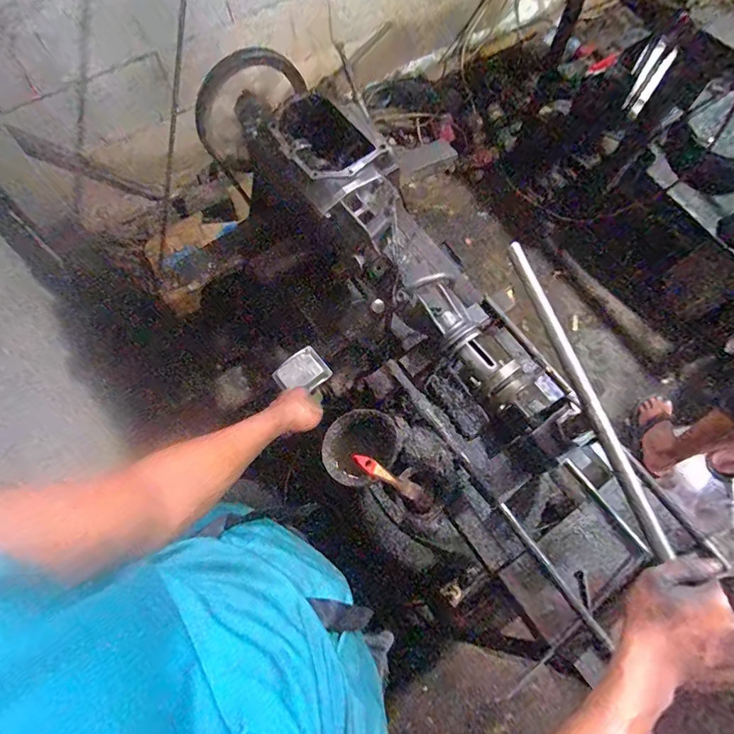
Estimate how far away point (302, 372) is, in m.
0.763
